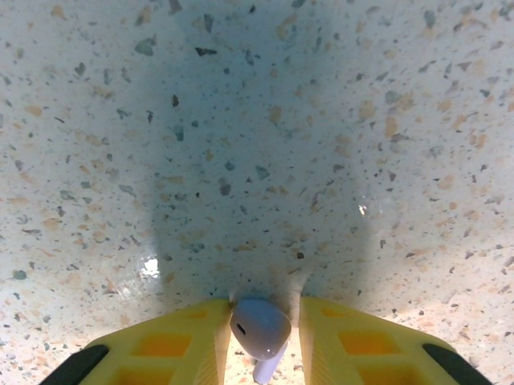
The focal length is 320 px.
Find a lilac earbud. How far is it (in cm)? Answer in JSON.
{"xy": [259, 327], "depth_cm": 8.3}
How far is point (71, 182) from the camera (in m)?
0.075
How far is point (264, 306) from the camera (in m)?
0.087
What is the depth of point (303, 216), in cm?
7.9
